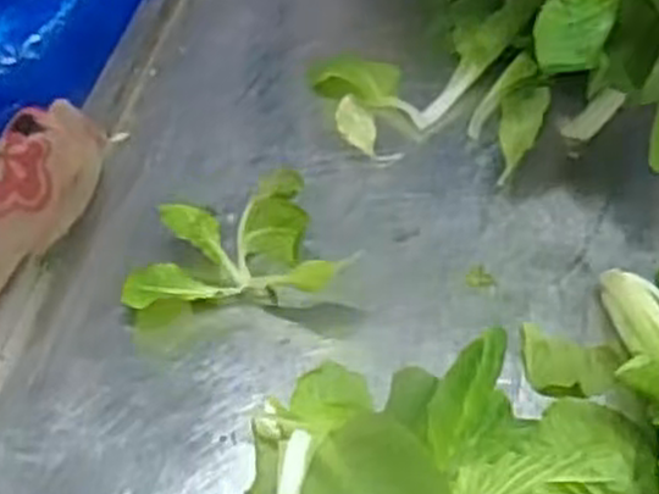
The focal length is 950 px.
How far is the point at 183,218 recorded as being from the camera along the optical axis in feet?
1.776

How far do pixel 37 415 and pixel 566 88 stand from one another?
0.404 m

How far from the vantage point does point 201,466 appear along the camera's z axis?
0.496 m

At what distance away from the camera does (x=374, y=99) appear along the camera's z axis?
2.120ft

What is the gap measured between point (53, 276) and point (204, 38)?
22.9 cm

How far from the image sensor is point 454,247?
1.904 ft

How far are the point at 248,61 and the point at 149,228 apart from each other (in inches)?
6.70

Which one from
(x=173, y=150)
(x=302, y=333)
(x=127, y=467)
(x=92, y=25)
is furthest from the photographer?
(x=92, y=25)

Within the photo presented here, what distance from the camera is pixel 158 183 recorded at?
0.612 meters

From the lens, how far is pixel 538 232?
0.585m

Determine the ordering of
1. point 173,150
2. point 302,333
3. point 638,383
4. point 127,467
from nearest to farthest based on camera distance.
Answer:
point 638,383 < point 127,467 < point 302,333 < point 173,150

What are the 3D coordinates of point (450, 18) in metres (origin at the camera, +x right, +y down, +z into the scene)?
(0.084, -0.159, 0.661)

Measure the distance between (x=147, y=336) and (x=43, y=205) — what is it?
94 mm

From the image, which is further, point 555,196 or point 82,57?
point 82,57

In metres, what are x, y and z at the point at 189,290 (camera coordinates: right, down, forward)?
(-0.079, 0.025, 0.539)

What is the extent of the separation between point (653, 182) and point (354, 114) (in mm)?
199

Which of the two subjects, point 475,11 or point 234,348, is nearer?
point 234,348

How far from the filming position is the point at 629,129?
24.90 inches

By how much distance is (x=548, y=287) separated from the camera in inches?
21.96

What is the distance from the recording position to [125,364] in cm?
53.5

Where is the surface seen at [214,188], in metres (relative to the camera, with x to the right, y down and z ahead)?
(-0.074, -0.038, 0.610)

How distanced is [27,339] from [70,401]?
5.1 centimetres

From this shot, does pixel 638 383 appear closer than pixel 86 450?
Yes
